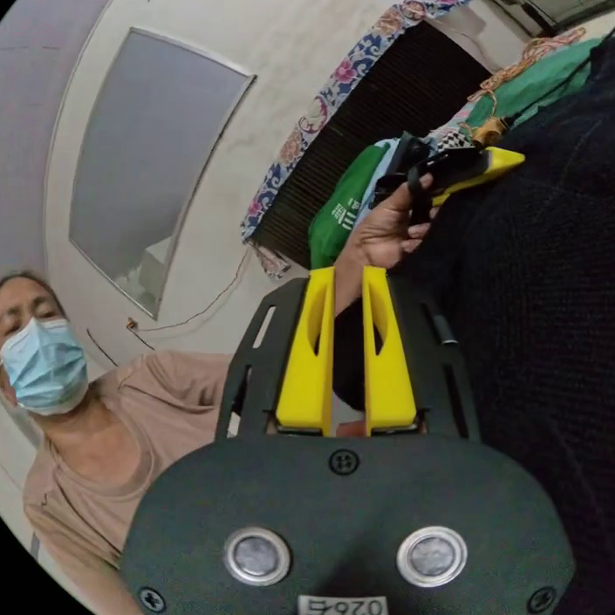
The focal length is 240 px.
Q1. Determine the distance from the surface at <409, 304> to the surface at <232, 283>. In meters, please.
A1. 1.645 meters

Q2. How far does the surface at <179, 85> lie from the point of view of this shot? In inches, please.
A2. 38.3 inches

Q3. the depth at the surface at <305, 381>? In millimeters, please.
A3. 74 millimeters

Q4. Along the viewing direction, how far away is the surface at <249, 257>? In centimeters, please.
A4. 148.4 centimeters

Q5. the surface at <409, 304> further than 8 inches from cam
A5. nope

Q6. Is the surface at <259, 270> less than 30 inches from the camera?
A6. nope

